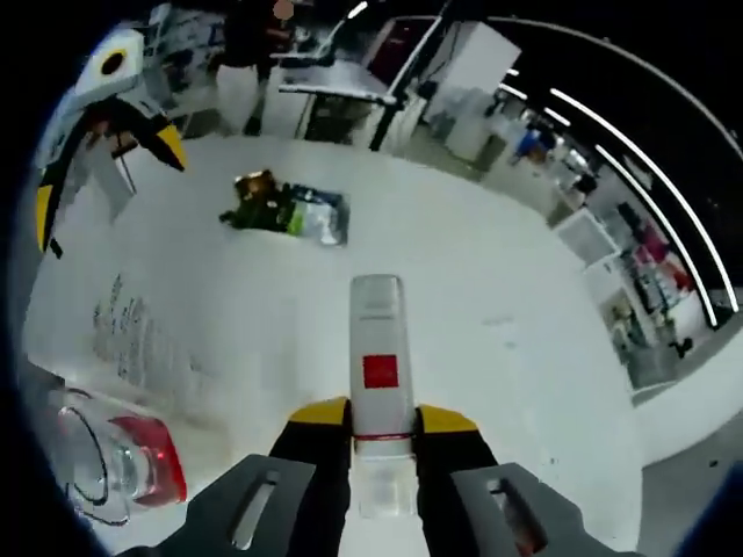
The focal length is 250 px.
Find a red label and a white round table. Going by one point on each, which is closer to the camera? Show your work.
Red label: at (379, 361), depth ≈ 10.4 cm
White round table: at (488, 348), depth ≈ 30.8 cm
Comparison: 10.4 < 30.8
Answer: red label
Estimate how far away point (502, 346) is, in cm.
32.1
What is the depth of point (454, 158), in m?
2.937
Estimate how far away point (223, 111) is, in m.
1.032
